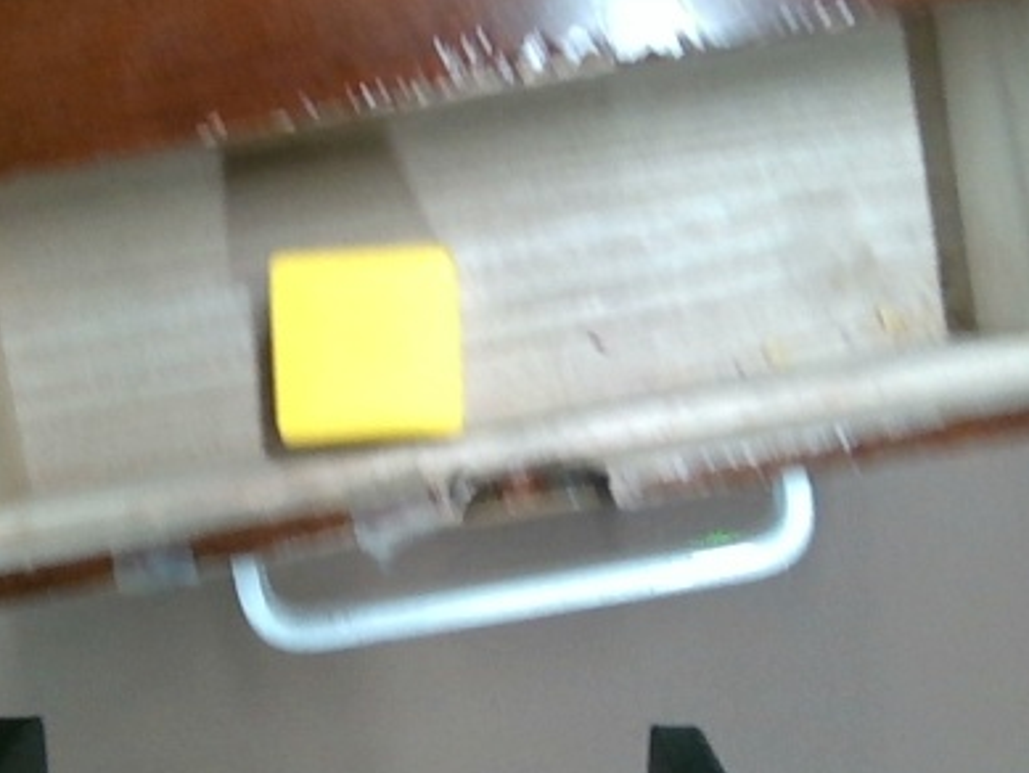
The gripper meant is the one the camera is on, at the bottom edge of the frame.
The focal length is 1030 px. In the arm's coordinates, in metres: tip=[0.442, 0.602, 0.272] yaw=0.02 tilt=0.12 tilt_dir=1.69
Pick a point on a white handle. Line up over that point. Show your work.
White handle: pixel (326, 626)
Going straight down, the gripper lands at: (401, 515)
Error right in the picture ≈ -0.017 m
Error up in the picture ≈ -0.012 m
Picture right, in the arm's axes = (cos(yaw), sin(yaw)) = (cos(0.02), sin(0.02)) = (1.000, 0.020)
Picture up, in the arm's axes = (-sin(yaw), cos(yaw)) = (-0.020, 1.000)
Move = error right × picture right + error up × picture up = -0.017 × (1.000, 0.020) + (-0.012) × (-0.020, 1.000) = (-0.017, -0.012) m
Goal = tip + move = (0.442, 0.602) + (-0.017, -0.012) = (0.425, 0.590) m
Length of the move = √((-0.017)² + (-0.012)²) = 0.021 m
Lined up before the move (within 0.02 m)? 0.021 ≥ 0.02, so no
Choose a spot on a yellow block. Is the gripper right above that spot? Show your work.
Yellow block: pixel (369, 361)
Going straight down, the gripper lands at: (401, 515)
Error right in the picture ≈ -0.003 m
Error up in the picture ≈ 0.064 m
Picture right, in the arm's axes = (cos(yaw), sin(yaw)) = (cos(0.02), sin(0.02)) = (1.000, 0.020)
Picture up, in the arm's axes = (-sin(yaw), cos(yaw)) = (-0.020, 1.000)
Move = error right × picture right + error up × picture up = -0.003 × (1.000, 0.020) + 0.064 × (-0.020, 1.000) = (-0.004, 0.064) m
Goal = tip + move = (0.442, 0.602) + (-0.004, 0.064) = (0.438, 0.666) m
Length of the move = √((-0.004)² + 0.064²) = 0.064 m
Lined up (within 0.02 m)? 0.064 ≥ 0.02, so no
